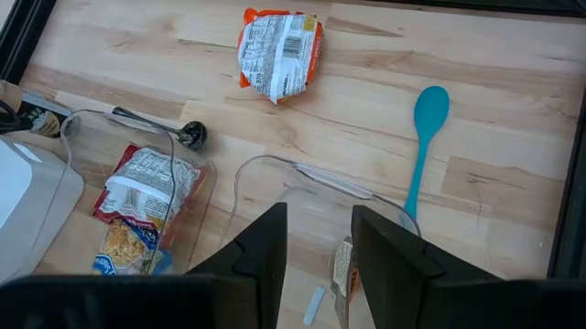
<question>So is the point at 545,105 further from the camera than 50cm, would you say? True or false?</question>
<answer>false</answer>
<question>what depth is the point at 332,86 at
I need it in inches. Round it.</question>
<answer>15</answer>
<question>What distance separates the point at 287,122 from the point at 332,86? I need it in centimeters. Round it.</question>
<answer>7</answer>
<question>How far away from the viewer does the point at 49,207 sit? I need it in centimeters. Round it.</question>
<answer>42</answer>
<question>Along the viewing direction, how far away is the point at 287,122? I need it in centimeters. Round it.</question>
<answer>39</answer>
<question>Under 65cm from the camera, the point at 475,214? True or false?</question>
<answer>true</answer>
